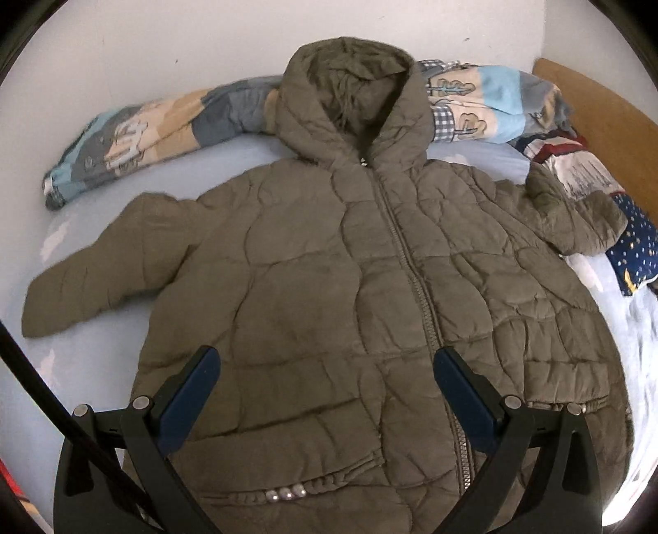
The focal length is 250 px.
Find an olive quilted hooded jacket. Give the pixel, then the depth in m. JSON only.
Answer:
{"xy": [350, 288], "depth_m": 0.210}

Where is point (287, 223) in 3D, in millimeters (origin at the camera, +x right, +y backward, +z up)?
(-45, -275, 57)

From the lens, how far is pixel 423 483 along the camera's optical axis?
0.12 meters

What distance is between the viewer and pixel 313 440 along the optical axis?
141 mm

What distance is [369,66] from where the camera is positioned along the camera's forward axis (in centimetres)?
36.1

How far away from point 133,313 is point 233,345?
0.555 ft

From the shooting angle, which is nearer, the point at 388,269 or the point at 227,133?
the point at 388,269

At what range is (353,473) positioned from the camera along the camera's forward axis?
0.13 meters

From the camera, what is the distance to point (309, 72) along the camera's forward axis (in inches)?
13.82

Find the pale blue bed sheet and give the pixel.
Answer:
[82,370]

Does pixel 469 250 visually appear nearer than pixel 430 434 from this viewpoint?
No

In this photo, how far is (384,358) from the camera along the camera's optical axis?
178mm

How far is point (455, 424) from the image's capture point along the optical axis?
5.60 inches

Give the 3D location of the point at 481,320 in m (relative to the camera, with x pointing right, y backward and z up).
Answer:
(0.136, -0.194, -0.040)

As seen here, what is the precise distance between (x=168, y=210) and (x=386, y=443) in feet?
1.14

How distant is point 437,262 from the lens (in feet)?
0.76

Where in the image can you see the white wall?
(165, 41)

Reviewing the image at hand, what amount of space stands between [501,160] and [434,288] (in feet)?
1.86

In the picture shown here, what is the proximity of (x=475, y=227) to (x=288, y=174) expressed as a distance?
26.9cm
